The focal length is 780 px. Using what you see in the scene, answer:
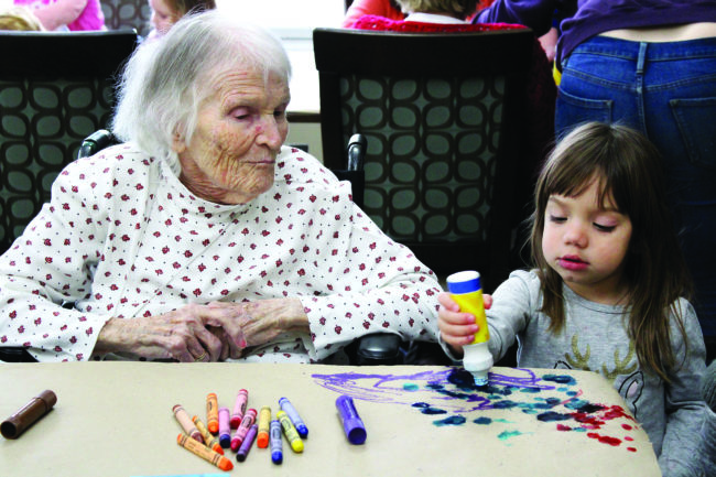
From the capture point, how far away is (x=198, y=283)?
1634 millimetres

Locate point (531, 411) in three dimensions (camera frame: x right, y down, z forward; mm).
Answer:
(247, 246, 1108)

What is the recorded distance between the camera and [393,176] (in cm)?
258

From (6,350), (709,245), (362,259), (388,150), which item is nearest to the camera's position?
(6,350)

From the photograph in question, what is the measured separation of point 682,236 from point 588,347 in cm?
68

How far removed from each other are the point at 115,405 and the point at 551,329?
0.86 metres

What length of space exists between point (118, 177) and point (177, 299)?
287 millimetres

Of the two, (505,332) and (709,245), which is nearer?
(505,332)

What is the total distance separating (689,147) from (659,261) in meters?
0.54

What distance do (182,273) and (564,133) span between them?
1.09 metres

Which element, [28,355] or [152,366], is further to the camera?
[28,355]

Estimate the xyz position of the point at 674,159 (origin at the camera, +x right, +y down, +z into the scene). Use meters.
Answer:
(0.80, -0.20, 1.98)

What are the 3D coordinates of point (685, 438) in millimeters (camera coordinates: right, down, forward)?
(620, 380, 1477)

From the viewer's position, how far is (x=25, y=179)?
8.66 ft

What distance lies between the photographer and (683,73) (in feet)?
6.25

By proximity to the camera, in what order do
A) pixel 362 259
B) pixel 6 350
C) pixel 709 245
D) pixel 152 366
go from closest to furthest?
pixel 152 366, pixel 6 350, pixel 362 259, pixel 709 245

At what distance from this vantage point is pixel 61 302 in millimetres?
1650

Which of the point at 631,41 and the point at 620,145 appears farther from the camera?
the point at 631,41

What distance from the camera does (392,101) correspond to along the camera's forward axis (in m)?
2.46

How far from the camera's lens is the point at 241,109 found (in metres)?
1.61

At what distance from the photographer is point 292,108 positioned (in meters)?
3.06

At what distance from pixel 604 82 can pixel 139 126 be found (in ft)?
3.76

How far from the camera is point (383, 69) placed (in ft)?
7.79
